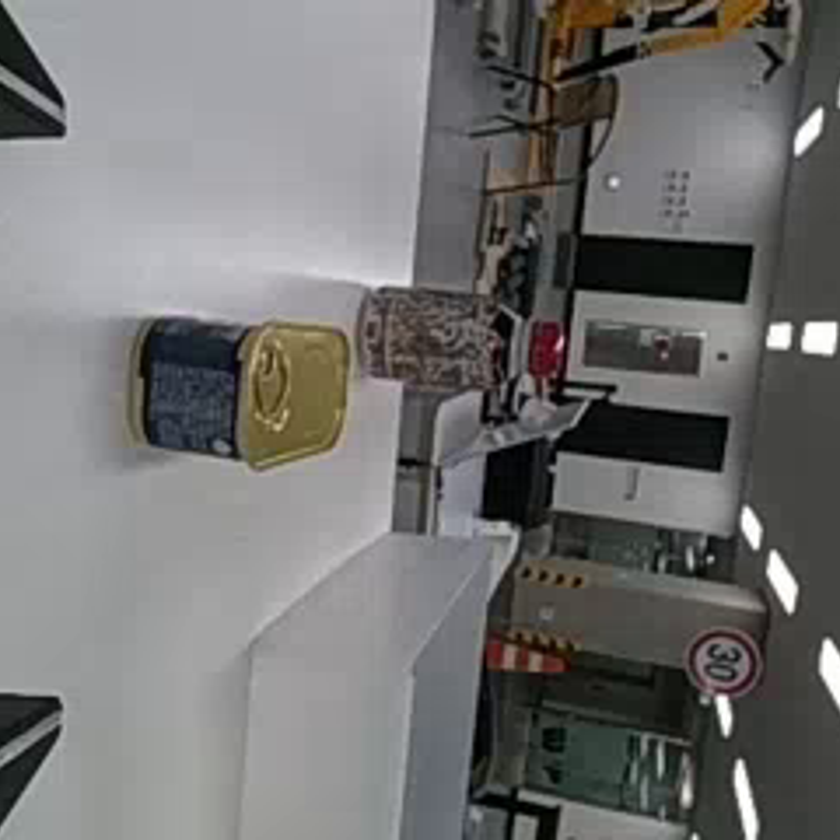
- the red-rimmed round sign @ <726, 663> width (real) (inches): 17.1
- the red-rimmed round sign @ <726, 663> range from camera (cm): 465.2
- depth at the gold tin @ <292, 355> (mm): 305
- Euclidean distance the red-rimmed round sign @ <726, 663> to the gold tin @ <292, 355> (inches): 196.0
